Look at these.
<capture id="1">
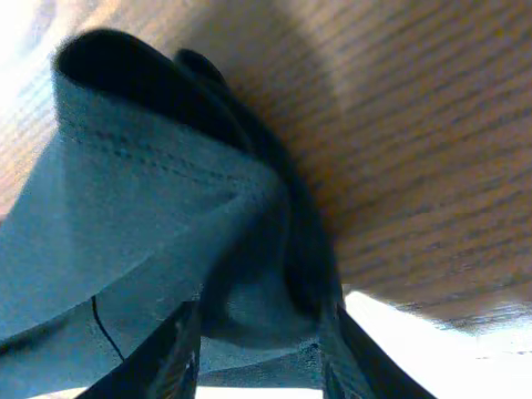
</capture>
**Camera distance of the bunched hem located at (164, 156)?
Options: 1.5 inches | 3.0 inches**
3.0 inches

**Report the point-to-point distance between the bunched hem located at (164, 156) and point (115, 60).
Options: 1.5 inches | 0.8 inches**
0.8 inches

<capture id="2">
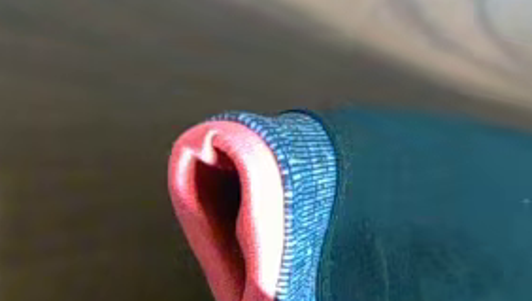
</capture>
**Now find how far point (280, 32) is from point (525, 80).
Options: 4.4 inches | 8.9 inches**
8.9 inches

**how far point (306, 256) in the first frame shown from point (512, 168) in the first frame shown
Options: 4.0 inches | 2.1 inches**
2.1 inches

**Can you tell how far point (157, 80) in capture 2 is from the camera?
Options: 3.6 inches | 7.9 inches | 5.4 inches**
7.9 inches

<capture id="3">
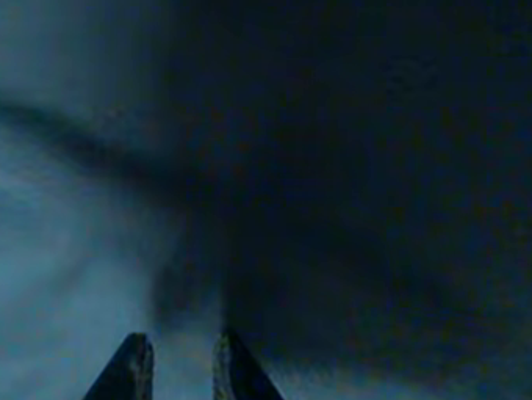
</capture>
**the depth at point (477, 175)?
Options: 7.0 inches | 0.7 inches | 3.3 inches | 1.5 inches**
3.3 inches

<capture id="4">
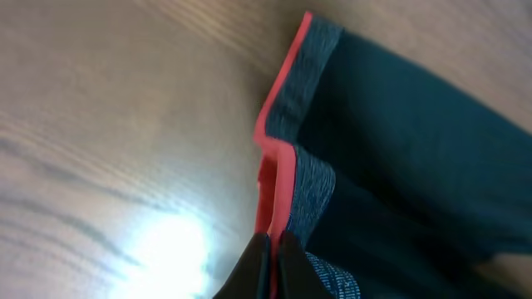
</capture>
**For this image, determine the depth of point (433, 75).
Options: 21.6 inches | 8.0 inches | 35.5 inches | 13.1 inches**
13.1 inches

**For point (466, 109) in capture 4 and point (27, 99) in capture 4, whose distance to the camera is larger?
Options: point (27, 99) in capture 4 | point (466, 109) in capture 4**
point (466, 109) in capture 4

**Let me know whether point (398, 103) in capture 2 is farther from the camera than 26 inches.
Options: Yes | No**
No

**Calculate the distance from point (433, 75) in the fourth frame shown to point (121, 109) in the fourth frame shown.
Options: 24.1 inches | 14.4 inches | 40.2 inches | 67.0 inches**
14.4 inches

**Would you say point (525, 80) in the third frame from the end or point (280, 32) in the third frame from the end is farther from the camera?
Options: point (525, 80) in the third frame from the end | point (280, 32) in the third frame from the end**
point (525, 80) in the third frame from the end

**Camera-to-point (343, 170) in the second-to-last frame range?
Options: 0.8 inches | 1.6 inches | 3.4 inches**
3.4 inches

